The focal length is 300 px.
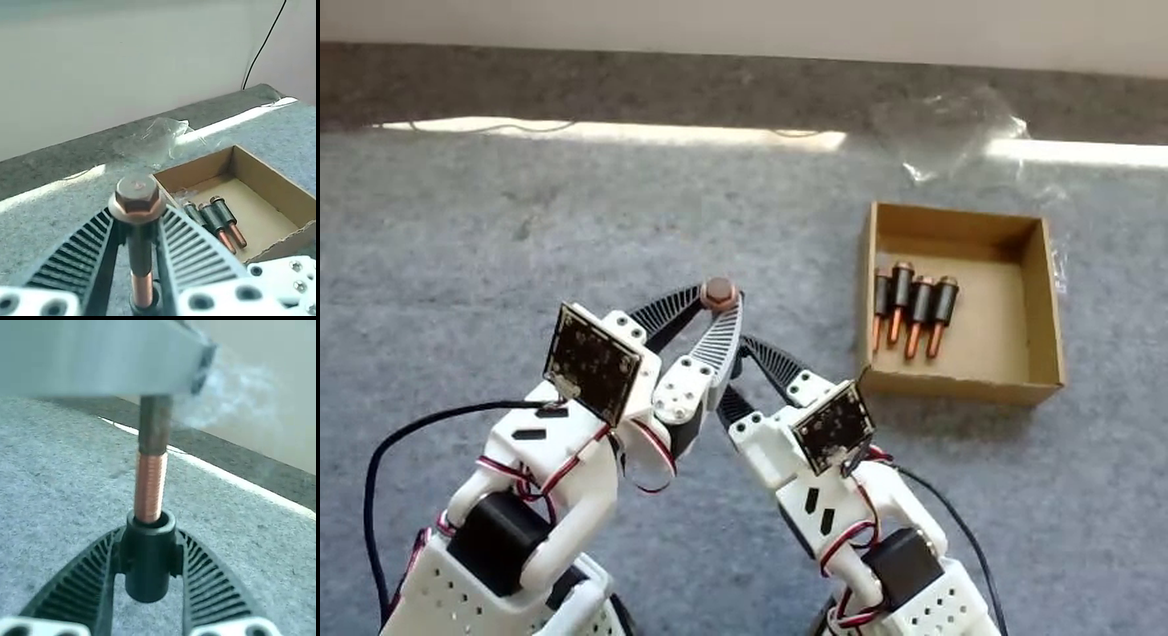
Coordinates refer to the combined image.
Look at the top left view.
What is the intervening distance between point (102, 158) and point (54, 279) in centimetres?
40.9

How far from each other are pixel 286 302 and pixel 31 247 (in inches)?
11.61

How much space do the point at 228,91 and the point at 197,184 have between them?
35.0 centimetres

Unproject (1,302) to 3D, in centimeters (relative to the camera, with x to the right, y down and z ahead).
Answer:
(-3.8, 3.4, 7.0)

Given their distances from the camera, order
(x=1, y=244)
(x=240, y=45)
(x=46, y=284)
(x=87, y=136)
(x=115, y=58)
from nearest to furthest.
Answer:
(x=46, y=284) < (x=1, y=244) < (x=115, y=58) < (x=87, y=136) < (x=240, y=45)

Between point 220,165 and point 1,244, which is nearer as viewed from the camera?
point 1,244

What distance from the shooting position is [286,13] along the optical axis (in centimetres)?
68.0

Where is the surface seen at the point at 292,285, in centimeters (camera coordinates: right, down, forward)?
(6.0, 5.7, 13.6)

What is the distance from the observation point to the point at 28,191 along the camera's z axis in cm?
42.0

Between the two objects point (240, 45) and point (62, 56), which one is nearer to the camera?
point (62, 56)

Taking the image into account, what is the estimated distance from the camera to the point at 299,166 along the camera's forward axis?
48.4 centimetres

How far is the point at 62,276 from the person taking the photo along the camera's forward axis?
87 mm

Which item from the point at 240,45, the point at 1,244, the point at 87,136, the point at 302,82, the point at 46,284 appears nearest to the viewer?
the point at 46,284

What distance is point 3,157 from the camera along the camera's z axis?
18.76 inches

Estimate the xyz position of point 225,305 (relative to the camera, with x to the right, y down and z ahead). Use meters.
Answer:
(0.016, 0.035, 0.071)

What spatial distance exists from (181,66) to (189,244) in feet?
1.759

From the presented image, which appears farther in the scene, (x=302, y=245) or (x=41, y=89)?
(x=41, y=89)

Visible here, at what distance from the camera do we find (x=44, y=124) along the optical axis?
488 millimetres

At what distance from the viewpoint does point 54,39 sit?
16.93 inches

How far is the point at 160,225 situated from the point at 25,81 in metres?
0.411

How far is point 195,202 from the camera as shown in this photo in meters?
0.406

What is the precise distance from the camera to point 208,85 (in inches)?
25.90

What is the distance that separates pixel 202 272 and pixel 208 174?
1.188 ft
